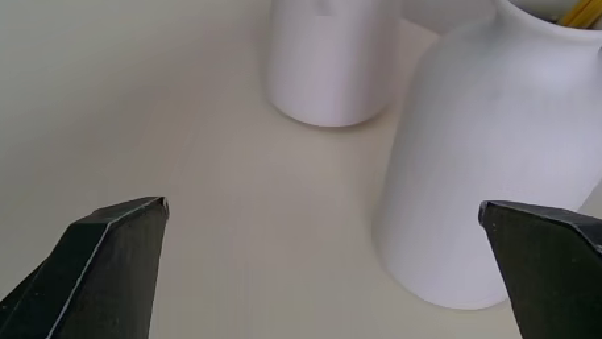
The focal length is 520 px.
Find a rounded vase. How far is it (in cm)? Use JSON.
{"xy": [497, 139], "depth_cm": 17.5}
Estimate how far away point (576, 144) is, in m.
0.17
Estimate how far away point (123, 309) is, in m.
0.08
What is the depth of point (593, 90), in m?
0.17
